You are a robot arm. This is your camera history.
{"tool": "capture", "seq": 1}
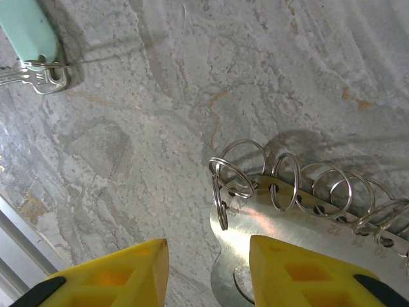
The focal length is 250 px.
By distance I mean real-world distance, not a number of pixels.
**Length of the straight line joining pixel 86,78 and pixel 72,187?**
Around 5.8 cm, point to point.

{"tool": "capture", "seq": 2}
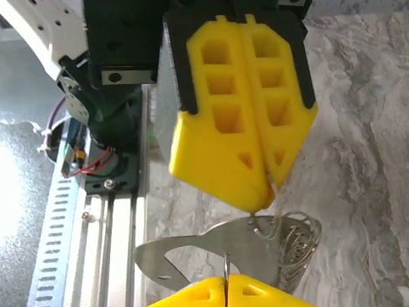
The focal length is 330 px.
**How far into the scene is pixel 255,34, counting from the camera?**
About 11.7 cm.

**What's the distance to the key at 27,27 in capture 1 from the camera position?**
The camera is 11.3 cm from the key at 27,27 in capture 1.

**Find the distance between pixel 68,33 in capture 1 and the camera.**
Looks like 11.3 cm.

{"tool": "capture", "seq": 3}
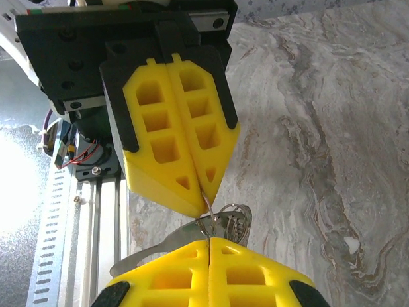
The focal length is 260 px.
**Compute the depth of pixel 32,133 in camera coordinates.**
46.6 cm.

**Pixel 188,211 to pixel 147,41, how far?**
approx 7.8 cm

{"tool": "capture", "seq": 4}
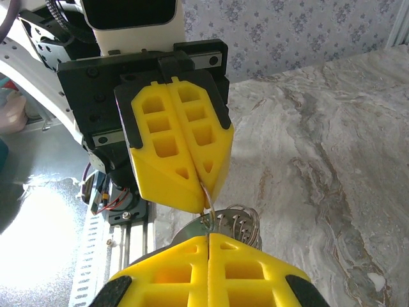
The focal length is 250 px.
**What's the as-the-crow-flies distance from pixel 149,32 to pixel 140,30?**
Straight line: 0.5 cm.

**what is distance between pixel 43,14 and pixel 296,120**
About 46.9 cm.

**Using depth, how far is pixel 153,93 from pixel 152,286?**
Around 9.1 cm.

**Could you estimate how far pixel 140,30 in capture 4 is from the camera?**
About 13.8 cm.

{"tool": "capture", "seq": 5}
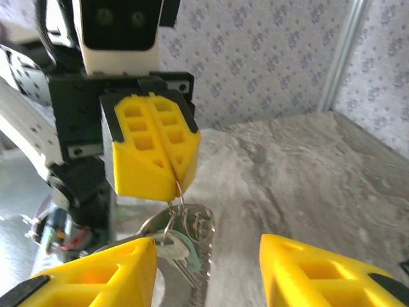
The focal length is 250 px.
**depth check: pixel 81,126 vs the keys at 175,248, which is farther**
Pixel 81,126 is deeper.

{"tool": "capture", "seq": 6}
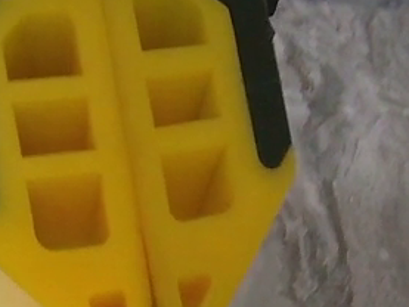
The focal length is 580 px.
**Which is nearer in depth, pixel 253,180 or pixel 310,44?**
That's pixel 253,180.

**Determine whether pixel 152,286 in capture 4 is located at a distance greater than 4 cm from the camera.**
yes

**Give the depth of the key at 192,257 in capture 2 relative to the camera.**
38.7 cm from the camera.

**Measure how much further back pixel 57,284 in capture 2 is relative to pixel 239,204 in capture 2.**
Pixel 57,284 in capture 2 is 26.8 cm farther back.

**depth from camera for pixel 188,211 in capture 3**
Close to 10.9 cm.

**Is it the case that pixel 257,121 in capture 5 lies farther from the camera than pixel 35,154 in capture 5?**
yes

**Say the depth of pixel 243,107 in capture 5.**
Approximately 81.5 cm.

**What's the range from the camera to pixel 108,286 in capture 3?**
Pixel 108,286 in capture 3 sits about 6.3 cm away.

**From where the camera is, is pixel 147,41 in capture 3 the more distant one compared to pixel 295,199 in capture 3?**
no

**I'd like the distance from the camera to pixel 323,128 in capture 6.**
62.2 cm.

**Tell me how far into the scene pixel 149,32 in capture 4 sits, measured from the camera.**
Roughly 14.1 cm.

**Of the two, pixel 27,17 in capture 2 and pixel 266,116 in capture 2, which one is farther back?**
I think pixel 27,17 in capture 2.

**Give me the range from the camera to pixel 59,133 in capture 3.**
It's about 46.7 cm away.

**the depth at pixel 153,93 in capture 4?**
12.5 cm, roughly.

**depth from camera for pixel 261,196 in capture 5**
53.9 cm, roughly.

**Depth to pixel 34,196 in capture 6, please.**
Around 7.9 cm.

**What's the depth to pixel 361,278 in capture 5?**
Somewhere near 6.1 cm.

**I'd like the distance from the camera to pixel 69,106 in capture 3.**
Roughly 14.3 cm.

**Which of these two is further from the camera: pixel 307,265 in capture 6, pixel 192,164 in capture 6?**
Pixel 307,265 in capture 6 is the farther one.

